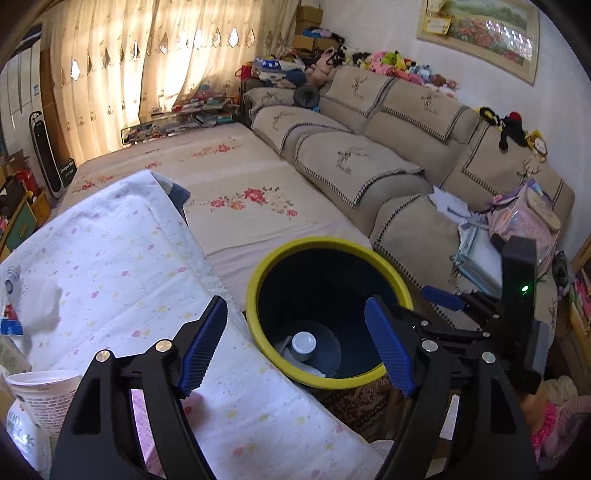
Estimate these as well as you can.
pixel (217, 55) vs pixel (201, 160) farther:
Pixel (217, 55)
d(pixel (169, 192), pixel (201, 160)):
1.3 metres
distance between pixel (399, 360) and pixel (237, 146):
1.9 metres
measured depth of pixel (480, 189):
0.9 metres
dist pixel (480, 189) to pixel (217, 55):
2.7 metres
depth reading for pixel (237, 146):
1.7 metres
depth at pixel (169, 192):
0.4 metres
